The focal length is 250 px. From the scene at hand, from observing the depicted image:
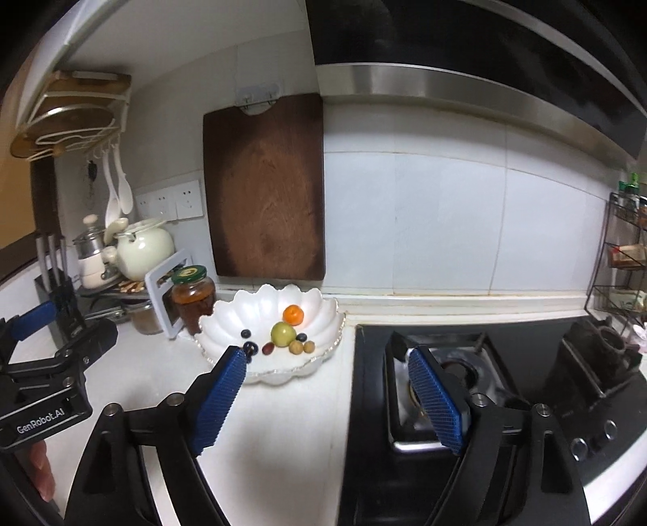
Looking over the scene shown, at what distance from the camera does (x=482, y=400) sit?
0.217 ft

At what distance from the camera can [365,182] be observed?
1.568 ft

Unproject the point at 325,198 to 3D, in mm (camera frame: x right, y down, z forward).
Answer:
(4, -133, 501)

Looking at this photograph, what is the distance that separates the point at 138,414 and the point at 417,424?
0.300m

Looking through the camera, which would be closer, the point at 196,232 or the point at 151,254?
the point at 151,254

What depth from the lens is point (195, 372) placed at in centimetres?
39.5

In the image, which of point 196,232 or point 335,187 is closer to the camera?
point 335,187

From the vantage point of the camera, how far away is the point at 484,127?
0.388 meters

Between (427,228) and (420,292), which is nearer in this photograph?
(427,228)

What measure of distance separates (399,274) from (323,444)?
0.384 metres

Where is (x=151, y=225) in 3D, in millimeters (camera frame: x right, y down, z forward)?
(-391, -91, 466)

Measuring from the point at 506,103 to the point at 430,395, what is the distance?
481mm

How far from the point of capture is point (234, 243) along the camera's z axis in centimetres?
53.6

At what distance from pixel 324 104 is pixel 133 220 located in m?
0.618

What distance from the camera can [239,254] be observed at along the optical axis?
543 mm

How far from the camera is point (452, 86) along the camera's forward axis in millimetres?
292

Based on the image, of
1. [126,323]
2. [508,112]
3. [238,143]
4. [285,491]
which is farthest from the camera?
[126,323]

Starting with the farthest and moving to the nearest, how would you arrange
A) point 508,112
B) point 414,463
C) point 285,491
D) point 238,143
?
point 238,143, point 508,112, point 414,463, point 285,491

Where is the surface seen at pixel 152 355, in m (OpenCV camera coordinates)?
(-0.381, 0.197, 0.429)

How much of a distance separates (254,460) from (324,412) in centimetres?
12.8

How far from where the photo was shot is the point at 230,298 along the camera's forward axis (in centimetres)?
60.9

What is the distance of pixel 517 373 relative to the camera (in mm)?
324

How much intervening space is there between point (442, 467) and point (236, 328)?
46.3 cm
